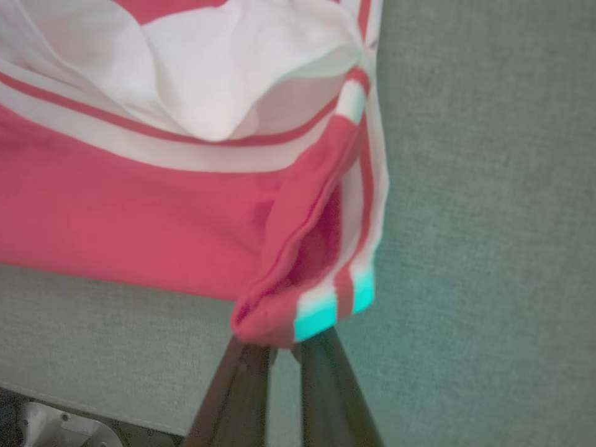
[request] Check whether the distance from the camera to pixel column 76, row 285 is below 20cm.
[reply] yes
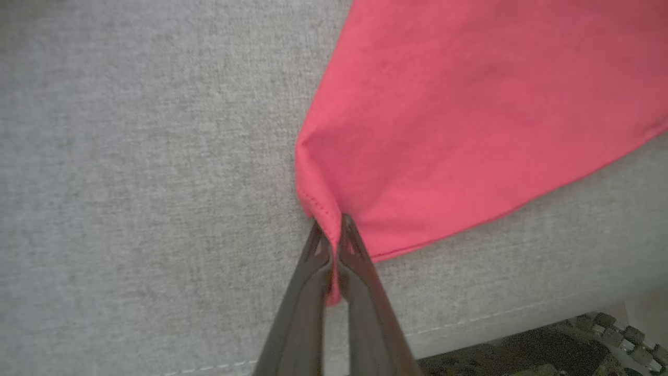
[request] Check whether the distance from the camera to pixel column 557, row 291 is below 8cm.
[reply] no
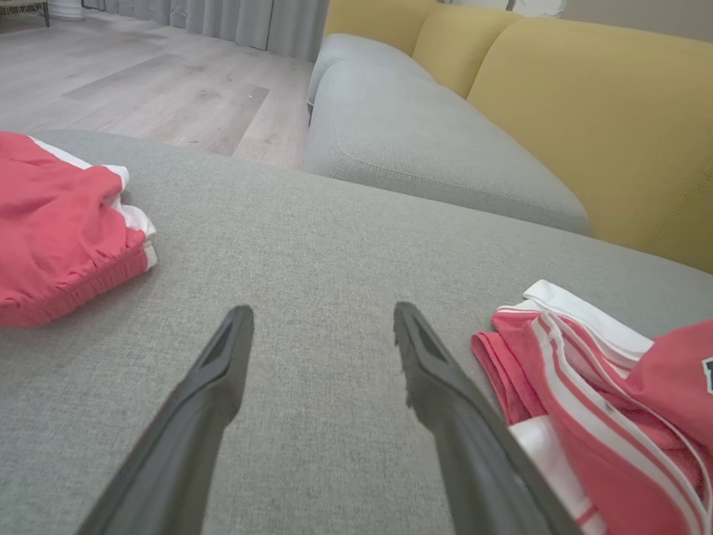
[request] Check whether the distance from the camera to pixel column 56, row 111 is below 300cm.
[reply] yes
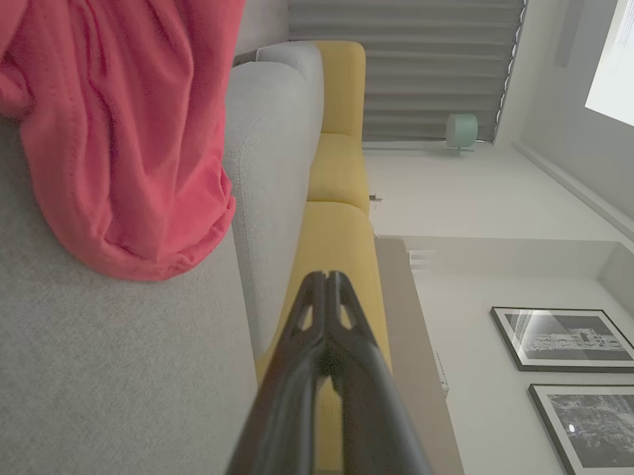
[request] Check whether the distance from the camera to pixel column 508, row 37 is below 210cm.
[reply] no
